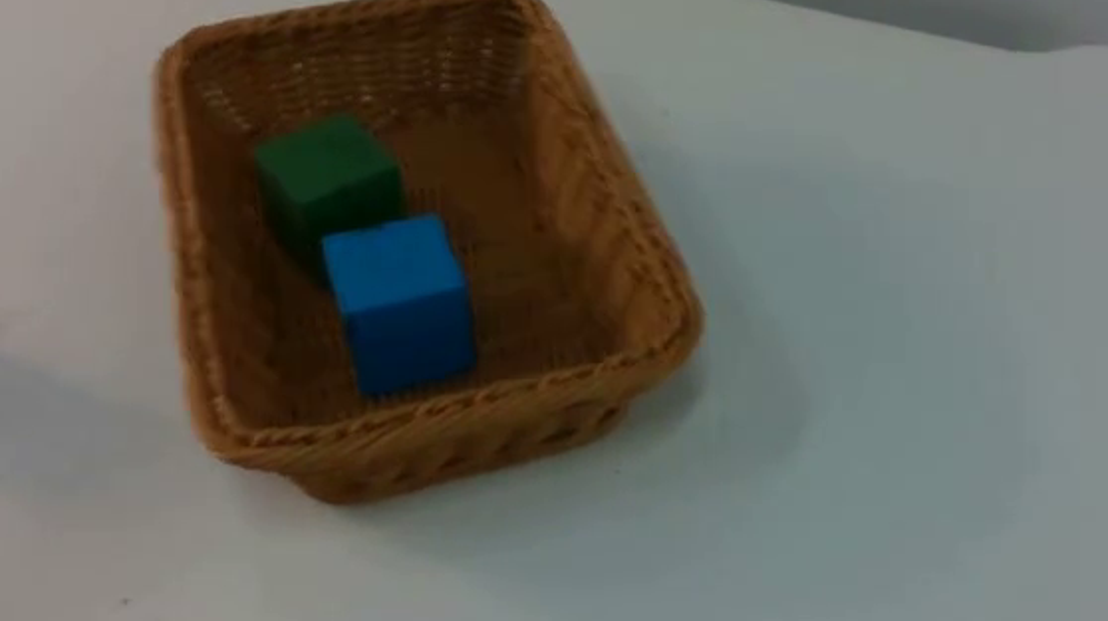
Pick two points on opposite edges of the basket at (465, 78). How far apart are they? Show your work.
True span ≈ 19.7 cm
Edges: (178, 281), (649, 200)
Apparent span = sqrt((649 - 178)^2 + (281 - 200)^2) = 478 px
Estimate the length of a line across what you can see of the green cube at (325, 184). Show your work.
True span ≈ 6.4 cm
Edges: (274, 231), (376, 140)
Apparent span = sqrt((376 - 274)^2 + (231 - 140)^2) = 137 px
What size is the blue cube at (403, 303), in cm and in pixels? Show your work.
True span ≈ 6.9 cm
Edges: (383, 227), (426, 384)
Apparent span = sqrt((426 - 383)^2 + (384 - 227)^2) = 163 px
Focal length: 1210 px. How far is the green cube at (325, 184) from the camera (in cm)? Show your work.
Distance = focal length * true span / apparent span = 1210 * 6.4 / 137 = 56.5 cm
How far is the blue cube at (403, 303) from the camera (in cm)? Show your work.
Distance = focal length * true span / apparent span = 1210 * 6.9 / 163 = 51.2 cm
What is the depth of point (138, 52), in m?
0.722
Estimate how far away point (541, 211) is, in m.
0.600
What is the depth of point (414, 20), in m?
0.626
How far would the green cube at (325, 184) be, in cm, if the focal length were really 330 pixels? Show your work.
Distance = focal length * true span / apparent span = 330 * 6.4 / 137 = 15.4 cm
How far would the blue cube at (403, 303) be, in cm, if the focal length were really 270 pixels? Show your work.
Distance = focal length * true span / apparent span = 270 * 6.9 / 163 = 11.4 cm
